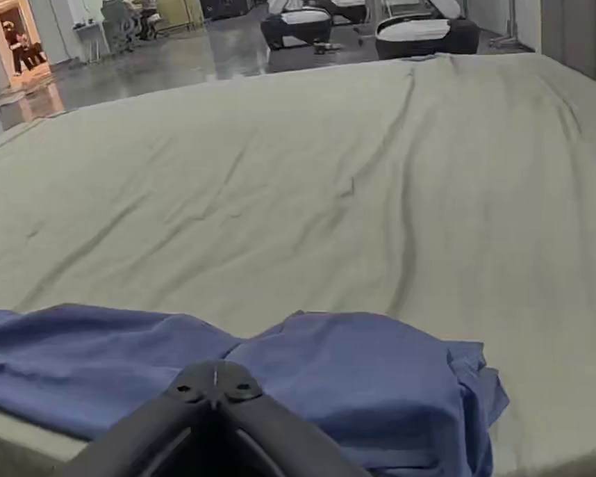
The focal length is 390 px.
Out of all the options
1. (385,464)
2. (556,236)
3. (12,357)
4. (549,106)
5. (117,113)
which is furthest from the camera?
(117,113)

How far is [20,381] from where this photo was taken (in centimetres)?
28.8

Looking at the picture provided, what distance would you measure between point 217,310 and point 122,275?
142mm

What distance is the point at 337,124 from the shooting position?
737 millimetres

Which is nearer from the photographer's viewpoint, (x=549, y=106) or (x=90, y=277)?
(x=90, y=277)

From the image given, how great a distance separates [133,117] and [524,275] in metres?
1.005

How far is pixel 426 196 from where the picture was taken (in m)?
0.503

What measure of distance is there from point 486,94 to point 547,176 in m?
0.366

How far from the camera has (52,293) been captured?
41.6 cm

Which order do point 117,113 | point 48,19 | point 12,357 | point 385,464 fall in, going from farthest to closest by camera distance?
1. point 48,19
2. point 117,113
3. point 12,357
4. point 385,464

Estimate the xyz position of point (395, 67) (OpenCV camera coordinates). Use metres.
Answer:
(0.298, -0.479, 1.054)

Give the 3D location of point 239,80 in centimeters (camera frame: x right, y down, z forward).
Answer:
(-17.4, -49.6, 115.9)

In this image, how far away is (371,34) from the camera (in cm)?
375.8

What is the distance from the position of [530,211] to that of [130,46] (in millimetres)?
7150

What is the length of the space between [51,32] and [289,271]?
306.03 inches

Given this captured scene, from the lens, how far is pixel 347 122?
0.743 meters

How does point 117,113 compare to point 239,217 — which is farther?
point 117,113

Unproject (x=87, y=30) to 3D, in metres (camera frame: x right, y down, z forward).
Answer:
(-3.680, -3.748, 5.670)

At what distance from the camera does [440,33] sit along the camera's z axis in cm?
221.8

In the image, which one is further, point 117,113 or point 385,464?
point 117,113

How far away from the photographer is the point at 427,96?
0.809 m

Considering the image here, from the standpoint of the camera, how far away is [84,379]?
0.287m

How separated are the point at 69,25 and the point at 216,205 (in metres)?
7.342
